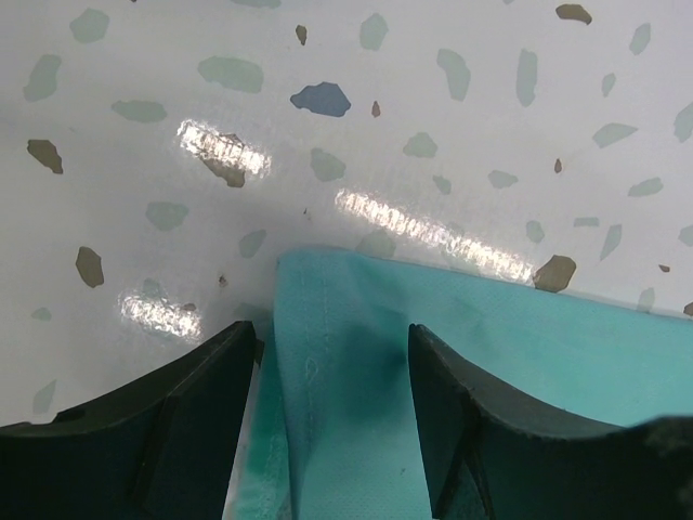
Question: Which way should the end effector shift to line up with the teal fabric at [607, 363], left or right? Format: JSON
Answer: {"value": "right"}

